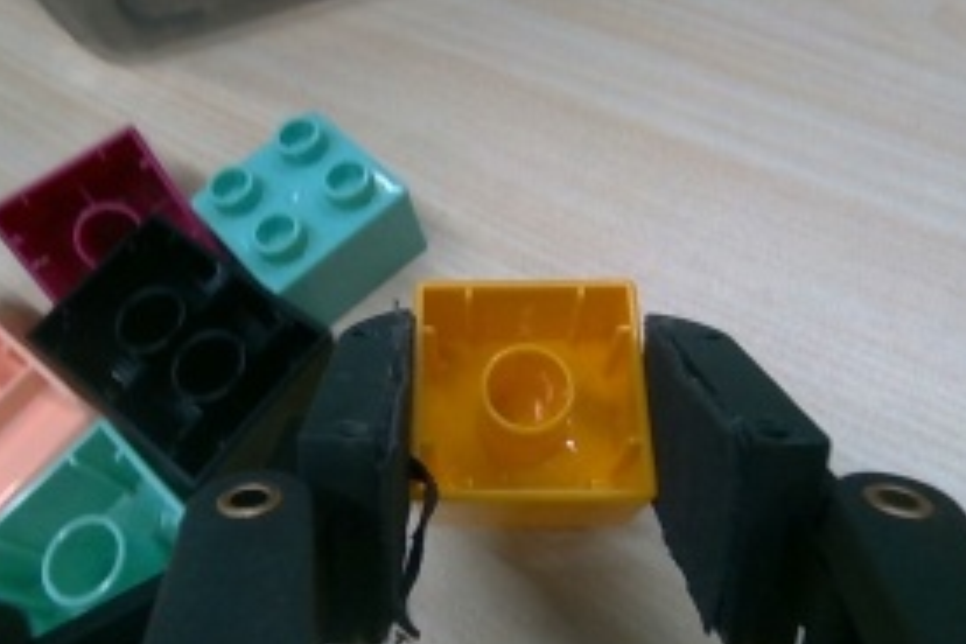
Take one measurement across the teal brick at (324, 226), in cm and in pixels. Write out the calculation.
True size: about 3.5 cm
Endpoints: (258, 151), (376, 285)
Size in the image = sqrt((376 - 258)^2 + (285 - 151)^2) = 179 px
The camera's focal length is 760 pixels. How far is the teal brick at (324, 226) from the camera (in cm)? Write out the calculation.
Distance = focal length * true size / size in the image = 760 * 3.5 / 179 = 14.9 cm
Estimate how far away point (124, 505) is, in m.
0.125
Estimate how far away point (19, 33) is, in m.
0.217
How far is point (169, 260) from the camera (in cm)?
13.8
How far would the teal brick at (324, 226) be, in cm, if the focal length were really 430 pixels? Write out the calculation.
Distance = focal length * true size / size in the image = 430 * 3.5 / 179 = 8.4 cm
